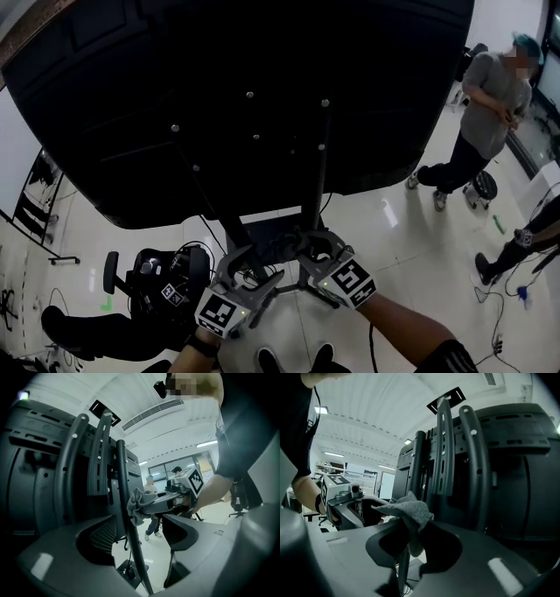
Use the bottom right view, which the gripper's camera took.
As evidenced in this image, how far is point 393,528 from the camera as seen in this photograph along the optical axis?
2.74 inches

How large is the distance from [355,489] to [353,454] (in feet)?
17.215

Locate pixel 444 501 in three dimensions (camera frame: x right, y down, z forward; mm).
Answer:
(92, 62, 260)

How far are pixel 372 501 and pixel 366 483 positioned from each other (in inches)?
195.31

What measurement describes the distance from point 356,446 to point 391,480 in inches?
93.14

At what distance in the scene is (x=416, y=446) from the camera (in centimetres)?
27.5

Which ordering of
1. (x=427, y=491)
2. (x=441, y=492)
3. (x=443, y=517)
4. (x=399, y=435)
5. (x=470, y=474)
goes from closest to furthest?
(x=470, y=474) < (x=441, y=492) < (x=443, y=517) < (x=427, y=491) < (x=399, y=435)

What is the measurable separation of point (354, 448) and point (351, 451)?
1.104 meters

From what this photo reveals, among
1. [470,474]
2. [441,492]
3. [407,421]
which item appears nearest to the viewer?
[470,474]

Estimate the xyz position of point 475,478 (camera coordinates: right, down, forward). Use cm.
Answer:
(11.0, -1.1, 12.2)

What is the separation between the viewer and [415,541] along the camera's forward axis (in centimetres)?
9.5

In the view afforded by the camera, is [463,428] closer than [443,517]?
Yes

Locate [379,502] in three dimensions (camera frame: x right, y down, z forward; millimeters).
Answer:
(-102, 44, 164)

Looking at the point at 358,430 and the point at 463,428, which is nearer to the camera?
the point at 463,428

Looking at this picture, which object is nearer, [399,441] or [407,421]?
[407,421]

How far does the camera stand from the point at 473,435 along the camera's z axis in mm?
119

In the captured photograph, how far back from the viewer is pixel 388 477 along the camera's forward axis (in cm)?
223.5

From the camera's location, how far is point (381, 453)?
3115 millimetres

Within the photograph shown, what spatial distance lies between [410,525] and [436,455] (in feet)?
0.787

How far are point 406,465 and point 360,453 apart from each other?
464.5cm

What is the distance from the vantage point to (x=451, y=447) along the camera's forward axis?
208 millimetres

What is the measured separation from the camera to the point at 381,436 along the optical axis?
173.2 centimetres

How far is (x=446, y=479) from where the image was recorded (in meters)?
0.207
